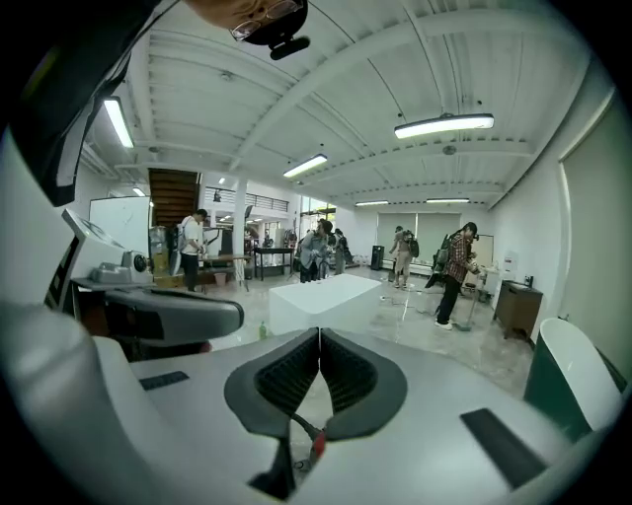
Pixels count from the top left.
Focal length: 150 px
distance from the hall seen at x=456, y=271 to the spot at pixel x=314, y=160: 9 ft.
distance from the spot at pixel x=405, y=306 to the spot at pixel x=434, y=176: 10 ft.
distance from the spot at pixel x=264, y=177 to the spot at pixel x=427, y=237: 18 ft.
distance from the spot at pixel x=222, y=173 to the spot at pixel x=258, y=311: 10 ft.
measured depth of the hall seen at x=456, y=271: 5 ft.
